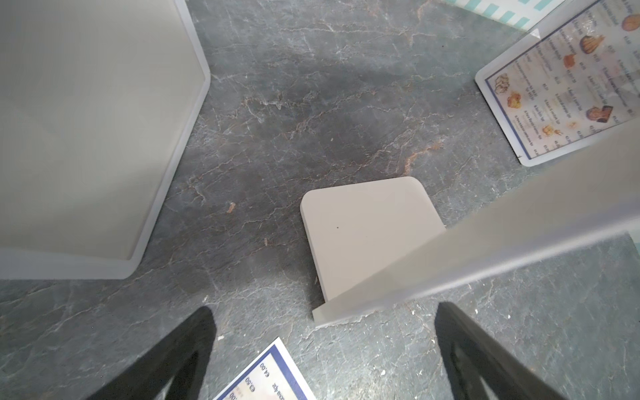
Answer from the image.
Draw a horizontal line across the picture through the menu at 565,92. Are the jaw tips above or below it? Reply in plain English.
The jaw tips appear below the menu at 565,92 in the picture.

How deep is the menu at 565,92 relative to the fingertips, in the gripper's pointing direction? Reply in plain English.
Still 27.2 centimetres.

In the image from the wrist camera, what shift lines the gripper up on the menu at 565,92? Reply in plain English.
Jog 33.6 centimetres right and 6.6 centimetres up.

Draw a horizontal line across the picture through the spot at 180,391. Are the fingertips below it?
No.

